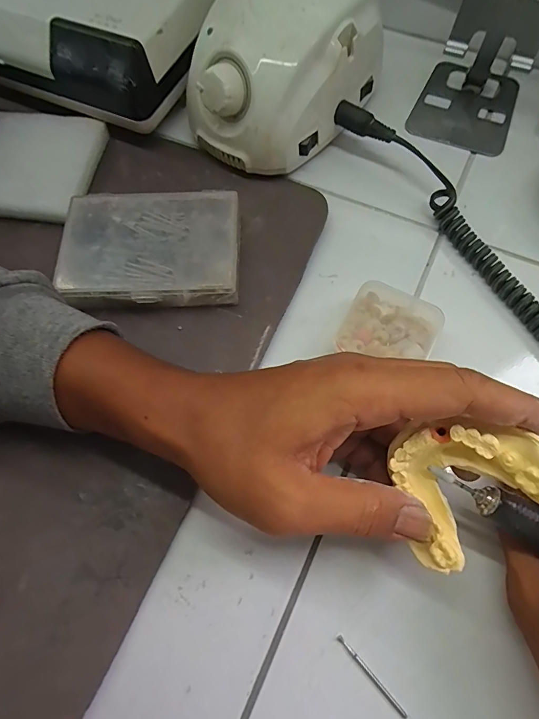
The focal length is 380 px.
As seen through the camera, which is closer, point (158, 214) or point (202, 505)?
point (202, 505)

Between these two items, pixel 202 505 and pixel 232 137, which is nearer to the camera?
pixel 202 505

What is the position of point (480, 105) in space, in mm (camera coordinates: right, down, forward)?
(174, -209, 314)

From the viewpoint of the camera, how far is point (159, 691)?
195 millimetres

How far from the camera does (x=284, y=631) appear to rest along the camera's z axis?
200 mm

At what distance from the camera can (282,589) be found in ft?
0.680

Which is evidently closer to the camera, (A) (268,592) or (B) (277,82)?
(A) (268,592)

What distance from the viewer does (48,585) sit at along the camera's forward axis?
0.210 m

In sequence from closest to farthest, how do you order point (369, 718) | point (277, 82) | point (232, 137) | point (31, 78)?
point (369, 718) < point (277, 82) < point (232, 137) < point (31, 78)

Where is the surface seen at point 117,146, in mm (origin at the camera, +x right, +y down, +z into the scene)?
(-123, -173, 316)

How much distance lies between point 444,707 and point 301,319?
8.70 inches

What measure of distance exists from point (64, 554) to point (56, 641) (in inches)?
1.61

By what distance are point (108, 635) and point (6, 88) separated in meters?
0.428

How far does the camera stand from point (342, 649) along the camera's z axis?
0.195 m

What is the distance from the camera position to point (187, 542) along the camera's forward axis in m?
0.216

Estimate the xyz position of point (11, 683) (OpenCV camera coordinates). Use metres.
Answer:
(-0.132, 0.165, 0.197)

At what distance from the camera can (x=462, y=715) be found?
0.602 ft

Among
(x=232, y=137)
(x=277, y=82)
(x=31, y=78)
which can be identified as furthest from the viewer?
(x=31, y=78)

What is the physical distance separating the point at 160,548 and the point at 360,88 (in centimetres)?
34.5

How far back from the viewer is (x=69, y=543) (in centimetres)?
21.7

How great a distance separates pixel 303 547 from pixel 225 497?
0.263 ft

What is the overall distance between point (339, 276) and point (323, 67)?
0.135 meters

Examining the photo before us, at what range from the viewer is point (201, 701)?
193 mm
